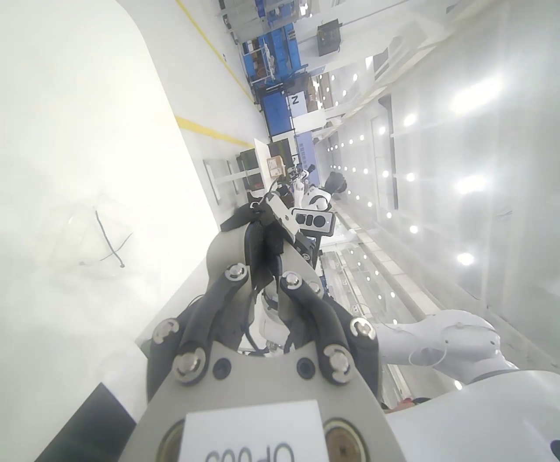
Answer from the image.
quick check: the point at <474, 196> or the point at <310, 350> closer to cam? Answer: point at <310, 350>
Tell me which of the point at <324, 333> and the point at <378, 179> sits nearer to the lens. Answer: point at <324, 333>
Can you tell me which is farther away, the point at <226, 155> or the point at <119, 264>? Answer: point at <226, 155>
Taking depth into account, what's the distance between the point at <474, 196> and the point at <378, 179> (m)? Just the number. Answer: 2.64
